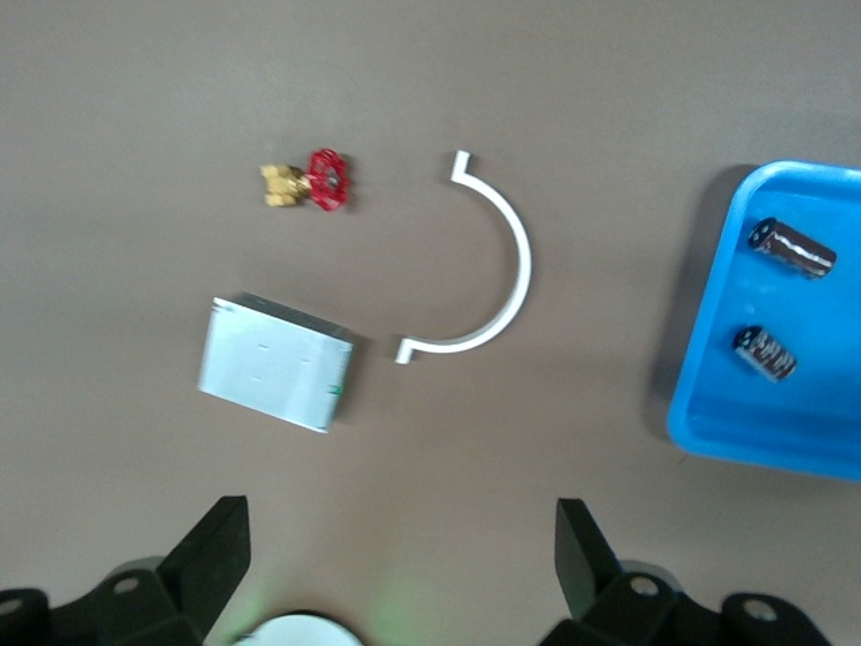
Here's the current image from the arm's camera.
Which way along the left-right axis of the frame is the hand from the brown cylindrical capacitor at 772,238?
left
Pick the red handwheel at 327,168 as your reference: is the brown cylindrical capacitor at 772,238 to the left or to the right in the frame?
right
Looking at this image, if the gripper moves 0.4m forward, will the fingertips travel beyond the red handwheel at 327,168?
yes
